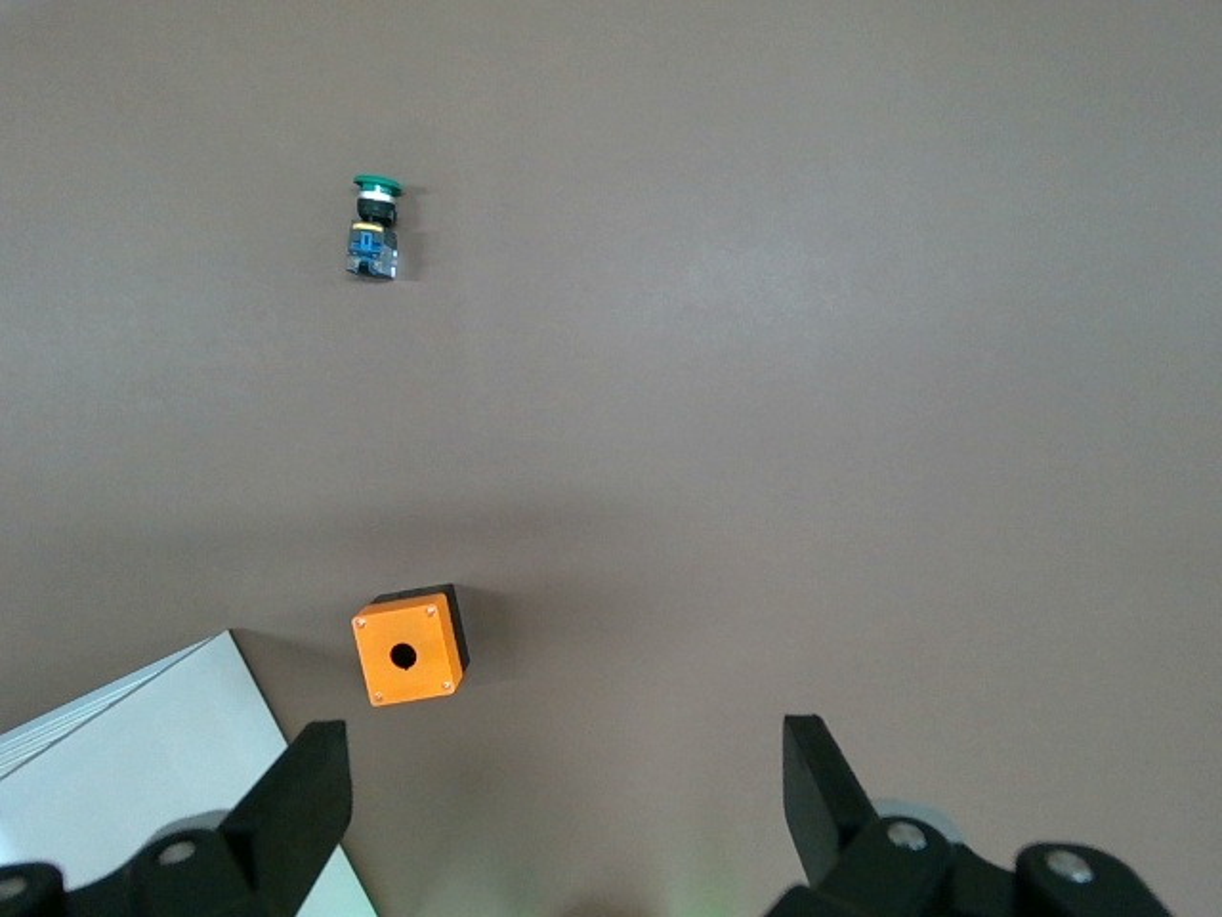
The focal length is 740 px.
Hey, how wide's the orange box located at [409, 631]?
Just about 3.4 inches.
Guess how far the orange box located at [409, 631] is from the lens.
Around 23.8 inches.
